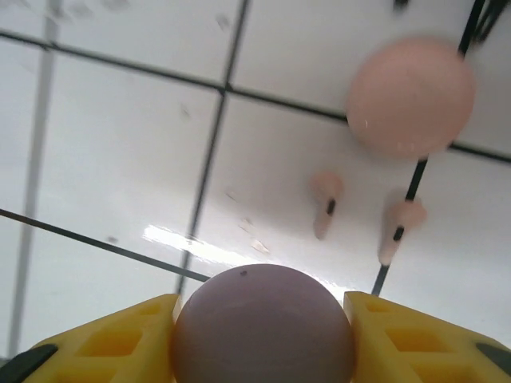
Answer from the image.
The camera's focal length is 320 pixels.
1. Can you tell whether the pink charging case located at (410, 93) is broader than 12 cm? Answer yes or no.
No.
